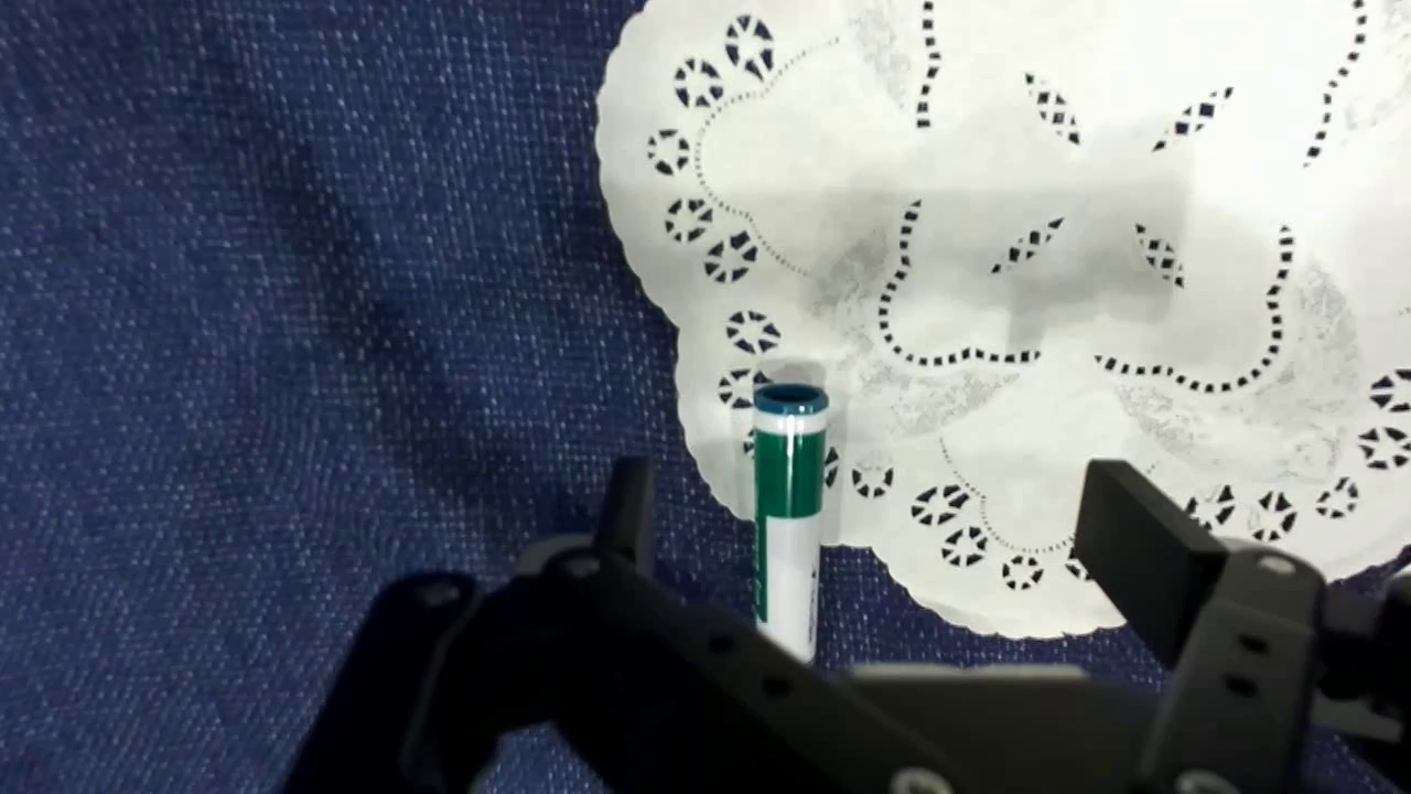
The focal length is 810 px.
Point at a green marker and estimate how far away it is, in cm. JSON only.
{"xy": [789, 511], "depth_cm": 21.3}
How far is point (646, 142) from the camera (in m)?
0.202
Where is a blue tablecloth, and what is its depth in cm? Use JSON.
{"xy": [222, 222], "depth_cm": 21.5}
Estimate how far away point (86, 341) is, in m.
0.228
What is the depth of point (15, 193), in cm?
21.6
